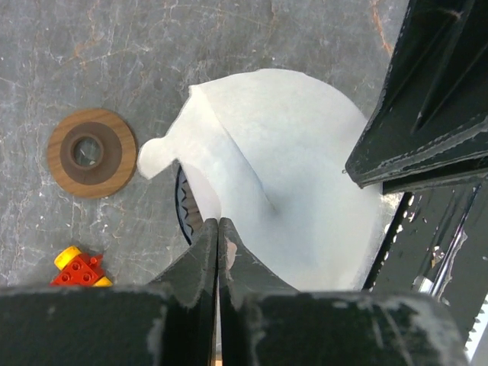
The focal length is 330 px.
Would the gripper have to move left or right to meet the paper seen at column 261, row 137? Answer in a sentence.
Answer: To bring the tool in line with the paper, nudge it right.
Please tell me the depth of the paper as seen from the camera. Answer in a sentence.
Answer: From the look of it, the paper is 6.6 inches from the camera.
